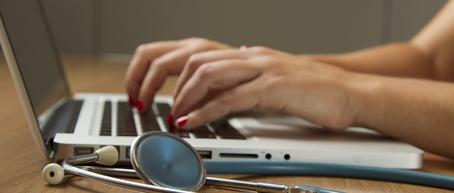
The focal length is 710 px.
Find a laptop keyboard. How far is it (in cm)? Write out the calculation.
Location: (154, 124)
Edge pixels: (103, 116), (245, 138)
Size in the image = √((245 − 103)² + (138 − 116)²) = 144 px
Actual size ≈ 10.0 cm
Distance from the camera = focal length × actual size / size in the image = 710 × 10.0 / 144 = 49.3 cm
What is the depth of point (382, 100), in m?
0.49
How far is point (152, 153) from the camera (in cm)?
36.6
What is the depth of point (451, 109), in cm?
47.8
